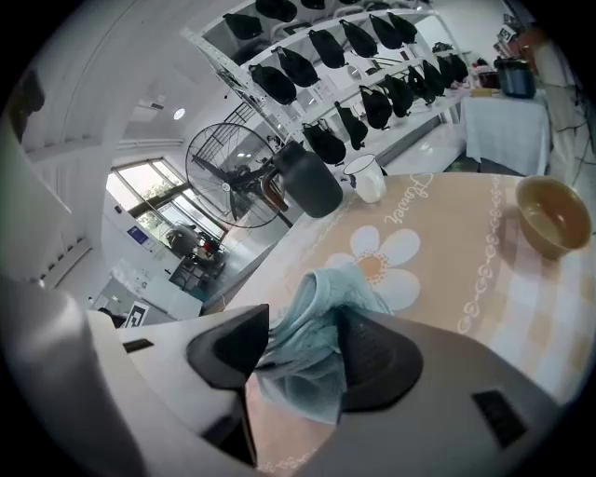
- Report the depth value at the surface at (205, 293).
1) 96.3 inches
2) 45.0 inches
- 1)
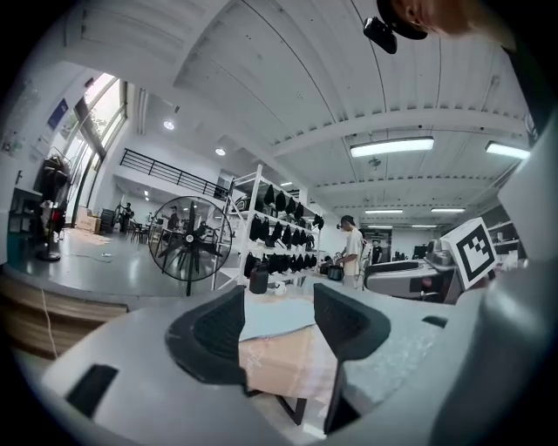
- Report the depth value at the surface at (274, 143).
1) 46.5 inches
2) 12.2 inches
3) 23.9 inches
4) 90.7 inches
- 4)
